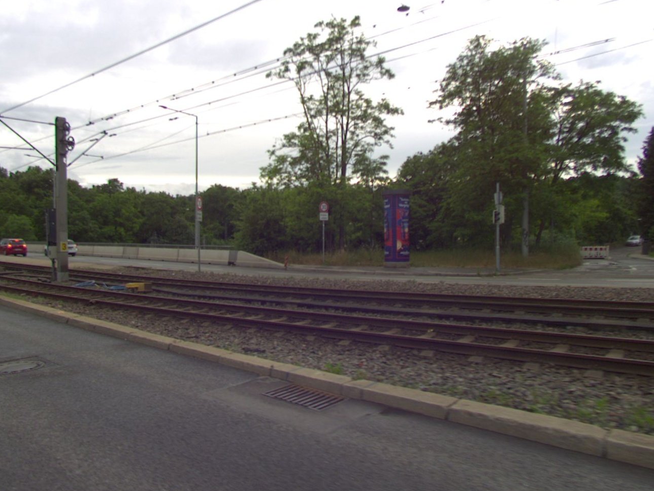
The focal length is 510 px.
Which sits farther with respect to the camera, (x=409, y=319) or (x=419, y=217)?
(x=419, y=217)

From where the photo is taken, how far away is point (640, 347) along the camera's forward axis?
22.6 ft

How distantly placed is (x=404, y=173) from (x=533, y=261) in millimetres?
14134

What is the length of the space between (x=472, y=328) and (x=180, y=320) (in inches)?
219

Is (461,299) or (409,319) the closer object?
(409,319)

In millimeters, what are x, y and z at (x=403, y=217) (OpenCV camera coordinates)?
(4104, -1448, 27771)

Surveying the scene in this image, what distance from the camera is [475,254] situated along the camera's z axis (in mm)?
31780

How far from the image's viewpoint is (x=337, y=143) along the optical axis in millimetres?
35775

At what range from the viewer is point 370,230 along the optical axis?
37819 millimetres

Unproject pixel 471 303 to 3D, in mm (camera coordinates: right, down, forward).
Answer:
(2973, 1164, 10740)

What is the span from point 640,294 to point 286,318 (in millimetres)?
7688

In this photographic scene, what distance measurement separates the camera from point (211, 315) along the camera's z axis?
9762 millimetres

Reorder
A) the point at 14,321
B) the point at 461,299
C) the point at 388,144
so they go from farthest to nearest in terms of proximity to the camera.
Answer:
the point at 388,144
the point at 461,299
the point at 14,321

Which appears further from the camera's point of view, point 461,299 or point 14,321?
point 461,299

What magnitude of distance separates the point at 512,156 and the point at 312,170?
11.2 metres

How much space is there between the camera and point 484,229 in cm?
3371

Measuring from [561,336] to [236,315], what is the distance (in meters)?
6.30

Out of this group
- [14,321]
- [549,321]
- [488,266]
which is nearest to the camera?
[549,321]

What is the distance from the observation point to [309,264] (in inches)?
1184

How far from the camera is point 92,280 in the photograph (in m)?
19.5

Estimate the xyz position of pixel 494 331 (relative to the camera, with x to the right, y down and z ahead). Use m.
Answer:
(2.56, 1.28, 7.96)

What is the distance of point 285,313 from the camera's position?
10520 mm

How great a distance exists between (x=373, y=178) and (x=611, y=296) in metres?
28.2
